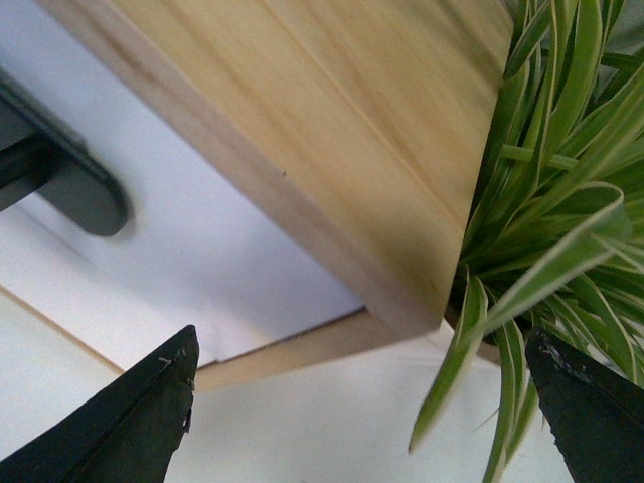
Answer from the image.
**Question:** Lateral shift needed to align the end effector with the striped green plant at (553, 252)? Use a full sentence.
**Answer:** Seen from the wrist camera, the striped green plant at (553, 252) is offset from the fingertips by 5.5 centimetres right.

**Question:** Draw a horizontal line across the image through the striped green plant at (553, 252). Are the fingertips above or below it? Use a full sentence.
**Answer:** The fingertips appear below the striped green plant at (553, 252) in the image.

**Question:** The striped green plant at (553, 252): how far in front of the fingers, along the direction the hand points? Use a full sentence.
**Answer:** Only counting the approach direction, the striped green plant at (553, 252) is forward of the fingertip plane by 1.7 centimetres.

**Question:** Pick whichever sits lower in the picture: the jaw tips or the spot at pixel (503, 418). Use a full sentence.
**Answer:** The spot at pixel (503, 418) is lower in the picture.

